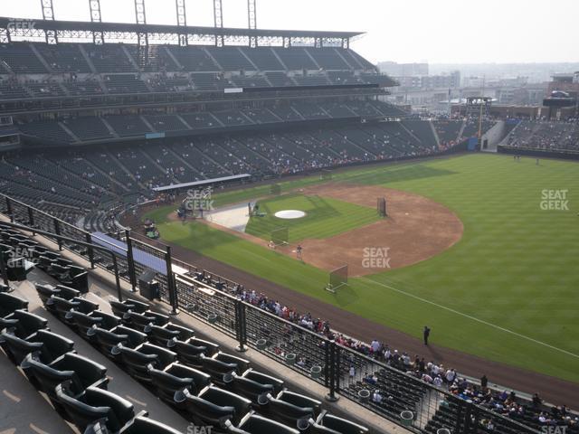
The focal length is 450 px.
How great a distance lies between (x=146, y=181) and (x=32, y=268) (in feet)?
144

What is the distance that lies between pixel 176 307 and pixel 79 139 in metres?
50.0

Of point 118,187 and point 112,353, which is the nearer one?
point 112,353

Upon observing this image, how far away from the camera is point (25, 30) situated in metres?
59.4

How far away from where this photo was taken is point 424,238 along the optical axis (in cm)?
3834

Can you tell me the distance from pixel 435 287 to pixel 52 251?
22379mm

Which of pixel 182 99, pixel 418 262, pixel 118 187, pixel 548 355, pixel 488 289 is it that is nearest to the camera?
pixel 548 355

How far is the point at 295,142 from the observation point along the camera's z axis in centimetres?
7375

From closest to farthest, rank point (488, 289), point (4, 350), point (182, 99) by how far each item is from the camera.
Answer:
1. point (4, 350)
2. point (488, 289)
3. point (182, 99)

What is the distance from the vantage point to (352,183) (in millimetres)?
60156

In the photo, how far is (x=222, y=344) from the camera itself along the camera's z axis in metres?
9.67

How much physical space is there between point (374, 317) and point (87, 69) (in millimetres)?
54525

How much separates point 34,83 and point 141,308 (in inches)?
2203

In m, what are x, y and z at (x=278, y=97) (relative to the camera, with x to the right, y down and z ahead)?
(-1.91, -20.25, 76.31)

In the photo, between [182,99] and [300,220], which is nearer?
[300,220]

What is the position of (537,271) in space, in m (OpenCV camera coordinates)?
(16.70, 3.68, 30.39)

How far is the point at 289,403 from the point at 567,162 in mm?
78308

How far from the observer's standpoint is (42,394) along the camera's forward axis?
748 cm

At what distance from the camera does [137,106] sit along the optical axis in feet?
206

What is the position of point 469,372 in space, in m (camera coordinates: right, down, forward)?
(8.21, 7.09, 20.66)

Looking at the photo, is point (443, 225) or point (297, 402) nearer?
point (297, 402)

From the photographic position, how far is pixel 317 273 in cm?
3197

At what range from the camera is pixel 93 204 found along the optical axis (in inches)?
1802
